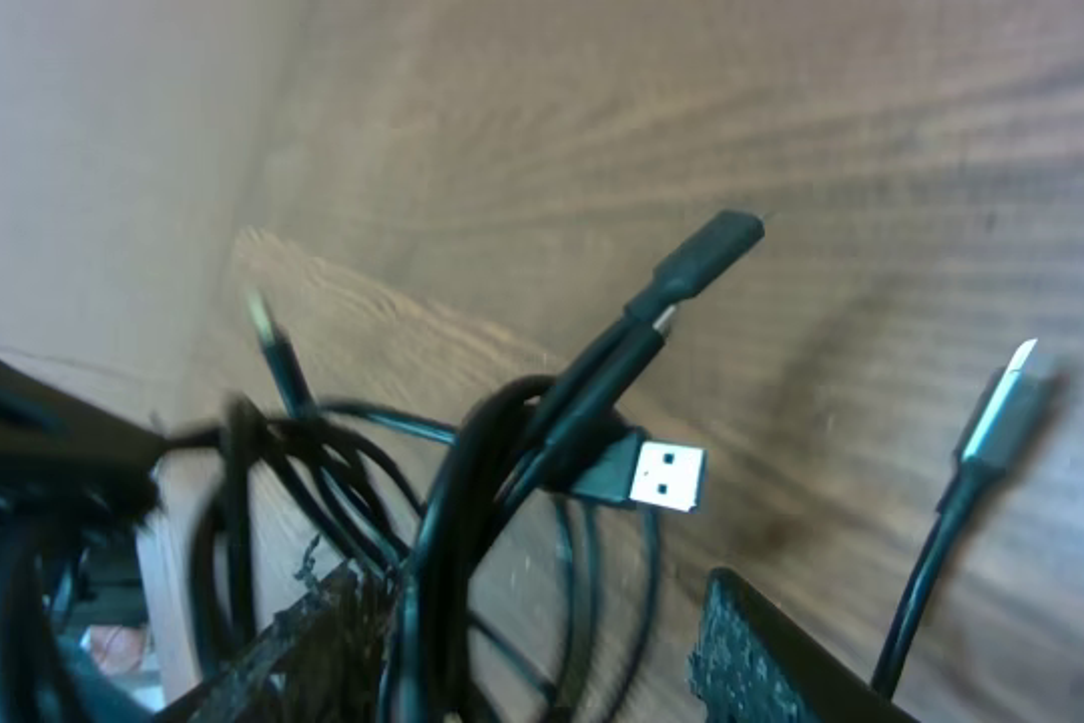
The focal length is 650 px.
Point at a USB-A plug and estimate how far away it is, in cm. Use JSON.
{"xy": [661, 476], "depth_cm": 13.1}
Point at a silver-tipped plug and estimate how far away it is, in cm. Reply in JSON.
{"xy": [1002, 402], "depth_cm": 15.4}
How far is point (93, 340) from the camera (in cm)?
76.0
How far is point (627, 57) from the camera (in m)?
0.305
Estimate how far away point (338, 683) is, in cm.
7.2
